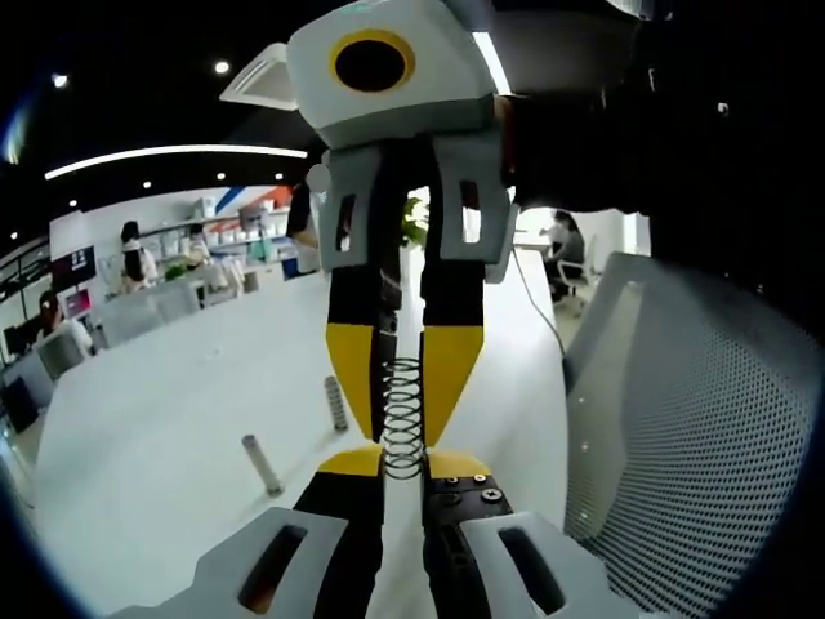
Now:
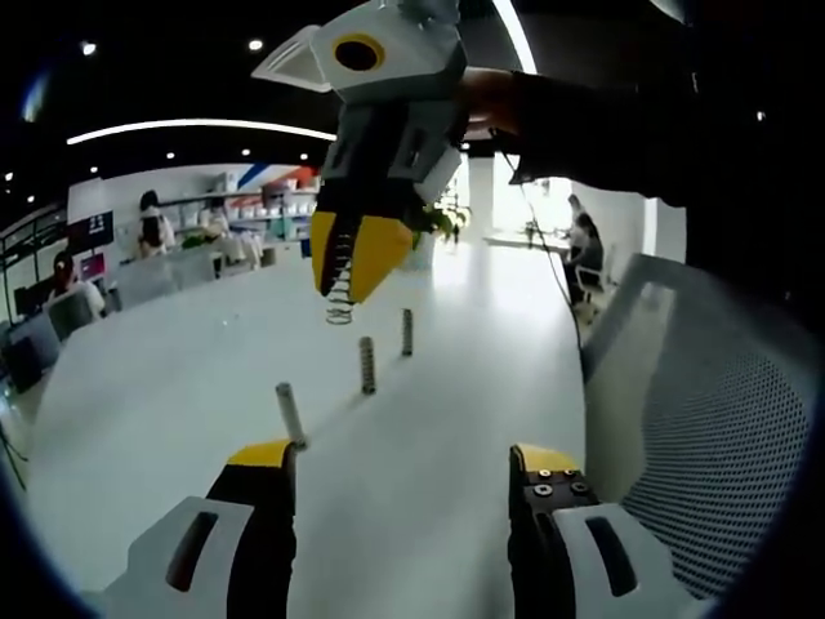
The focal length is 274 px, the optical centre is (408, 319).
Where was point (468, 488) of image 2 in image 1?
hidden
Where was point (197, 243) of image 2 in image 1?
[179, 272]
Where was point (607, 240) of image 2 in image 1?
[588, 232]
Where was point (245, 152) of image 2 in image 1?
[220, 176]
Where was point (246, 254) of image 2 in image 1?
[228, 281]
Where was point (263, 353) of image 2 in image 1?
[244, 389]
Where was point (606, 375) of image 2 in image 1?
[590, 383]
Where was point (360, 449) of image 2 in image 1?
hidden
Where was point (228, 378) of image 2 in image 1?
[212, 417]
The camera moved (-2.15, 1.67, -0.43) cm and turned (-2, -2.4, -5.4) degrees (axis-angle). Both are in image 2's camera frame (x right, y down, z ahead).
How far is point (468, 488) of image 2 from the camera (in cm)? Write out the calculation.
In image 1: hidden, so can't triangulate
Depth ≈ 15.8 cm
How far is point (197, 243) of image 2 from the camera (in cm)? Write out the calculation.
In image 1: (179, 272)
Lens distortion: too large to triangulate
Depth ≈ 230.6 cm
